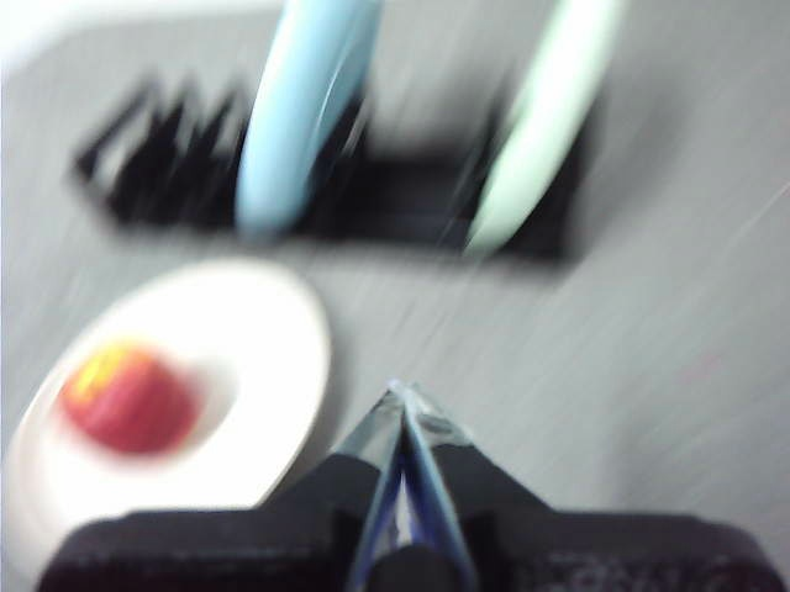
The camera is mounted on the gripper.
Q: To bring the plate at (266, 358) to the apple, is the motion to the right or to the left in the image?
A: Left
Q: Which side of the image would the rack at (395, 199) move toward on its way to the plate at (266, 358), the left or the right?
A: Left
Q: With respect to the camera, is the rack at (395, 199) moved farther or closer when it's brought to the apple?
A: Closer
